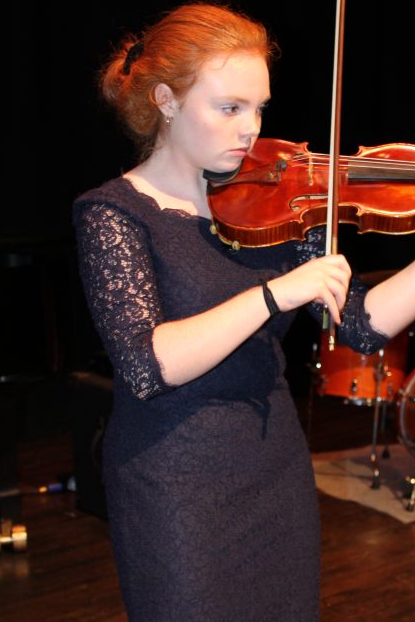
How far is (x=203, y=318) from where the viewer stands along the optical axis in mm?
1662

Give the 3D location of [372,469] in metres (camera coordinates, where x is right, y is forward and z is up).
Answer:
(0.70, 4.94, -0.67)

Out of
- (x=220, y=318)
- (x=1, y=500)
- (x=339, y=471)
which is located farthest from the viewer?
(x=339, y=471)

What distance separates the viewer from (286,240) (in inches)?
72.7

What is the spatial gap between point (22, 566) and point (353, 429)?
86.2 inches

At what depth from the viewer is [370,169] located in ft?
6.14

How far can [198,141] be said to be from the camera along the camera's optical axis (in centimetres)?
182

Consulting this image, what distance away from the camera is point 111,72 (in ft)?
6.45

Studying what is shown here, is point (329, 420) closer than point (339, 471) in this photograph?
No

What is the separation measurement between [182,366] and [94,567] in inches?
92.0

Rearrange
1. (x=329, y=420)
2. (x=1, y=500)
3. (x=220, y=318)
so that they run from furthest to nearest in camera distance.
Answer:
(x=329, y=420) > (x=1, y=500) > (x=220, y=318)

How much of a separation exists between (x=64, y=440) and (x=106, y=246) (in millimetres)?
3775

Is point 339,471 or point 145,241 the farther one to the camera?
point 339,471

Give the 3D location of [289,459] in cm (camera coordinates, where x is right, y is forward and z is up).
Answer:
(13, 191, -24)

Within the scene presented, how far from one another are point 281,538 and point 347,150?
189 inches

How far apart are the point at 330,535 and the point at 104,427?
88 centimetres

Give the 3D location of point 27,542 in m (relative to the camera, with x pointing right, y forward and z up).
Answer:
(-0.63, 4.10, -0.81)

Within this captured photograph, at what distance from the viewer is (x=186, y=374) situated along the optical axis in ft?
5.51

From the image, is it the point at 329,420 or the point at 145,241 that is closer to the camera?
the point at 145,241

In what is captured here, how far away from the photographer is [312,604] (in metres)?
1.95

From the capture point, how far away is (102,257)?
1766 millimetres

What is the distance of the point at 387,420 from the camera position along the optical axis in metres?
5.84

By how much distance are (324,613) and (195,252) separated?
1925 millimetres
